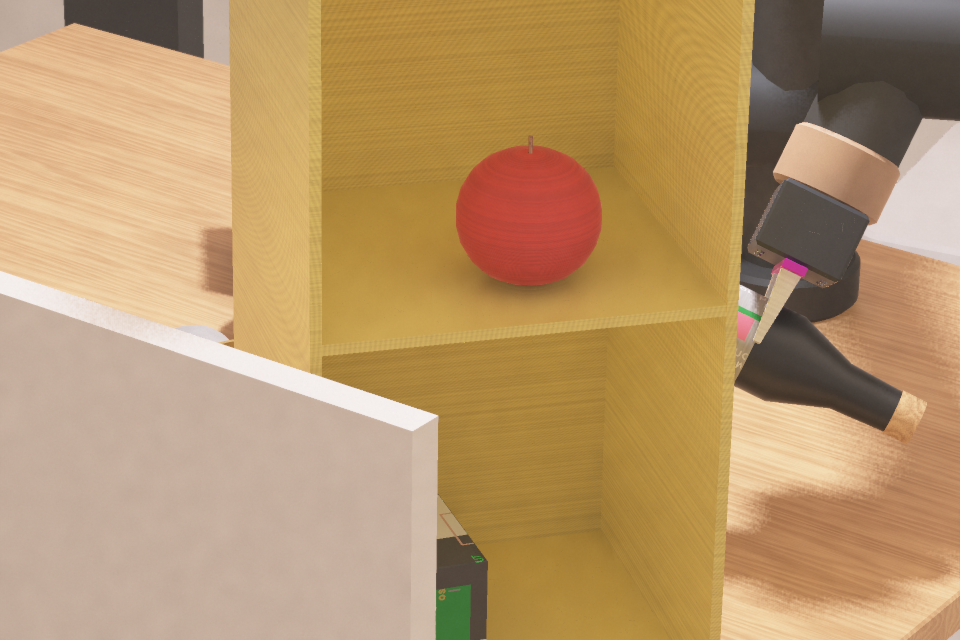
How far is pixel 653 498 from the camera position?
80.76 inches

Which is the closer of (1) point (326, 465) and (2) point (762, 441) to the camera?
(1) point (326, 465)

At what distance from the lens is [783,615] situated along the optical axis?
2089mm

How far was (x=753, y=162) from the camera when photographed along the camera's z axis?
2464mm

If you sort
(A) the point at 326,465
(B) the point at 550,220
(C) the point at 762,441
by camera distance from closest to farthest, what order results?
(A) the point at 326,465
(B) the point at 550,220
(C) the point at 762,441

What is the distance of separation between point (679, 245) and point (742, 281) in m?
0.535

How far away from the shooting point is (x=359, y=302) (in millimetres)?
1874

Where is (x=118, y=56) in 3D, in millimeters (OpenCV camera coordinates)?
(-323, -236, 2989)

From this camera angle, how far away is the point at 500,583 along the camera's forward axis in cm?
210.6

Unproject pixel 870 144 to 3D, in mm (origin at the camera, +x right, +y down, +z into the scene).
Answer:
(246, -110, 2104)

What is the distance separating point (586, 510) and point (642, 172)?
26.3cm

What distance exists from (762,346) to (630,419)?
0.098 metres

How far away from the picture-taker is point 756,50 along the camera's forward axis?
8.008ft

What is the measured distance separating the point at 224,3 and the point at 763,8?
141.54 inches

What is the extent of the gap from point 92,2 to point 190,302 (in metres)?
1.689

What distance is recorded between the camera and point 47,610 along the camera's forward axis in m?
1.705

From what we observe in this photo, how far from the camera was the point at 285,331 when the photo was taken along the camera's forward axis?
6.179ft

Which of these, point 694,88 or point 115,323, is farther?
point 694,88

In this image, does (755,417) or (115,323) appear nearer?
(115,323)

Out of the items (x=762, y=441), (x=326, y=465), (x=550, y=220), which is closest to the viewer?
(x=326, y=465)

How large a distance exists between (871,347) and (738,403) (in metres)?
0.143

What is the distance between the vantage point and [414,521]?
153.6 centimetres

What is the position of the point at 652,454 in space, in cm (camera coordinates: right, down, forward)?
(10.5, 8.2, 204.5)
